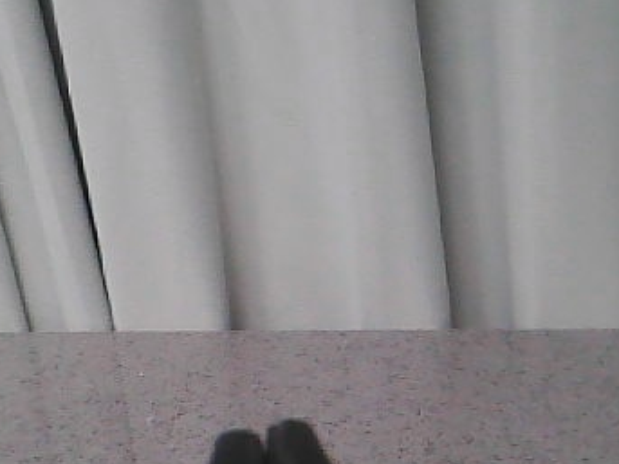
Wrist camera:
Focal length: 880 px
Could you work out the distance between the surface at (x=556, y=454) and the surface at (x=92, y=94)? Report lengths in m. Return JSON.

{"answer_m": 0.388}

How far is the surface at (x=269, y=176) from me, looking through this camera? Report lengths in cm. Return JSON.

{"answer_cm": 65.3}

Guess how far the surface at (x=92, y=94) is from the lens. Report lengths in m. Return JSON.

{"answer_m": 0.626}

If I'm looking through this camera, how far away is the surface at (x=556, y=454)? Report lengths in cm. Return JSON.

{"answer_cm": 47.6}

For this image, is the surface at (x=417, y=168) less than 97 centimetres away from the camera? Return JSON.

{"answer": true}

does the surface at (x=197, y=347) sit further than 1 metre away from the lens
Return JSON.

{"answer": false}

